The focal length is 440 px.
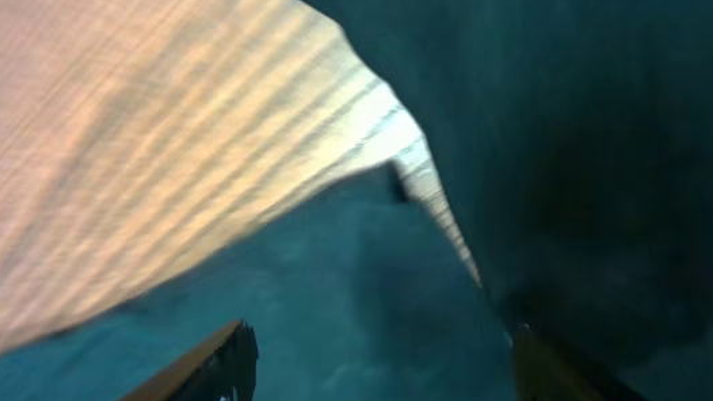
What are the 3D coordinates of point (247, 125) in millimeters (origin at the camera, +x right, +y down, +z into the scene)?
(-38, -27, 158)

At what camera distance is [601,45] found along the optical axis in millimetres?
102

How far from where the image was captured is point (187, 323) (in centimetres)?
18.8

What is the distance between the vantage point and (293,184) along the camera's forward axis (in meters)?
0.156

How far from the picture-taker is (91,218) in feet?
0.651

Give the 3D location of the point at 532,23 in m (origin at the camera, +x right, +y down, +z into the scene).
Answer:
(0.044, -0.044, 0.105)

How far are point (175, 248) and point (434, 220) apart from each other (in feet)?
0.355

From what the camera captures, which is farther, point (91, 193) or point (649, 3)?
point (91, 193)

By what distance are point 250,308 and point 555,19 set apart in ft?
0.469

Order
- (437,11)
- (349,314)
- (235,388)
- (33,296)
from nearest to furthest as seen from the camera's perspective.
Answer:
(235,388), (437,11), (349,314), (33,296)

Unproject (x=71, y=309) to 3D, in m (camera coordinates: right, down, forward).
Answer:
(-0.134, 0.051, 0.216)

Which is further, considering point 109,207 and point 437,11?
point 109,207

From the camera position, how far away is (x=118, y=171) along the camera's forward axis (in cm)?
18.6

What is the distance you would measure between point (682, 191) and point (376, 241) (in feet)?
0.286

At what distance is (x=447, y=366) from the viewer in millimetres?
147

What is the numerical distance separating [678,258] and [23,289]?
0.275 metres

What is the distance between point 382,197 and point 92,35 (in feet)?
0.441

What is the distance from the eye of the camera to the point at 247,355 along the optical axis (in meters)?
0.095

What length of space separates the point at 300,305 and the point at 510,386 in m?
0.077

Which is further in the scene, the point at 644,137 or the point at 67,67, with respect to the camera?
the point at 67,67

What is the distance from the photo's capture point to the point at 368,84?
5.42 inches

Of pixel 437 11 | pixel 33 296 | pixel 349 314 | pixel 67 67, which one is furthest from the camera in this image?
pixel 33 296

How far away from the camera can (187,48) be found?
16.1cm
